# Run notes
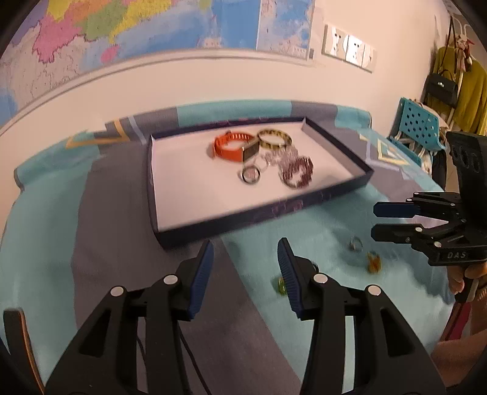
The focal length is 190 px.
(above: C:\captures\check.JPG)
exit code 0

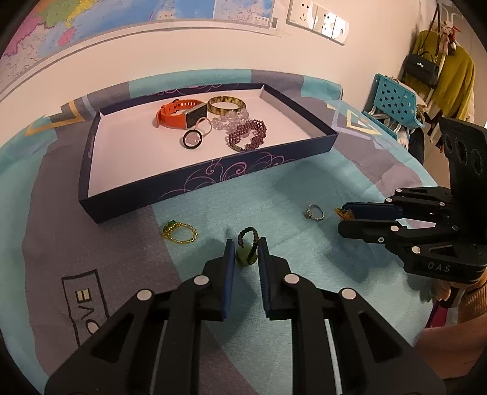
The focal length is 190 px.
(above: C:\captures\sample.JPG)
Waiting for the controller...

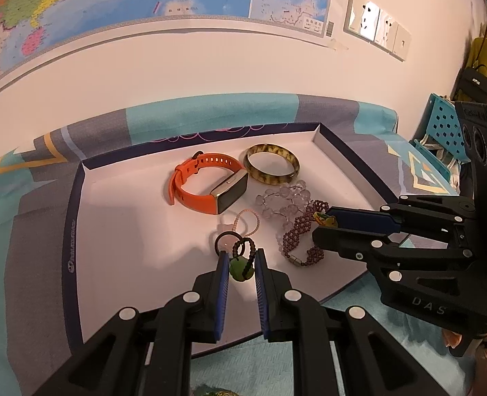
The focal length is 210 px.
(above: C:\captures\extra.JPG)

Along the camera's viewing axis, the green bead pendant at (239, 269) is 128mm out.
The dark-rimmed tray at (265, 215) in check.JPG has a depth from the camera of 181mm.
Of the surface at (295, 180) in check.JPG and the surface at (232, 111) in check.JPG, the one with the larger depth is the surface at (232, 111) in check.JPG.
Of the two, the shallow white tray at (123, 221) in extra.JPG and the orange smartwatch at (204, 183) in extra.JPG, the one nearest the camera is the shallow white tray.
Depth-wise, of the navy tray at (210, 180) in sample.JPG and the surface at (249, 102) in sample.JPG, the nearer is the navy tray at (210, 180) in sample.JPG.
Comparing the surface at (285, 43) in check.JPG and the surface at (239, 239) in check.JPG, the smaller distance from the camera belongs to the surface at (239, 239) in check.JPG.
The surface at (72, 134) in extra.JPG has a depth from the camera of 187mm.
